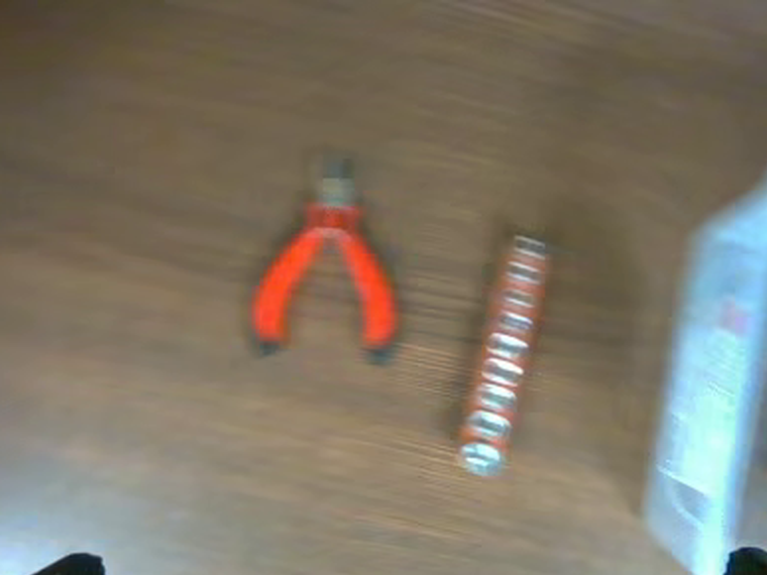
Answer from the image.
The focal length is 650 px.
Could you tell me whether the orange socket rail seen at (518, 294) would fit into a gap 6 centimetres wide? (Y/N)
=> Y
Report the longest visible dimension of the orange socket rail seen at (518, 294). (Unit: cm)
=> 12
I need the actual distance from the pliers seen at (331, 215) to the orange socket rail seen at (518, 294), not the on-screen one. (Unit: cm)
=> 10
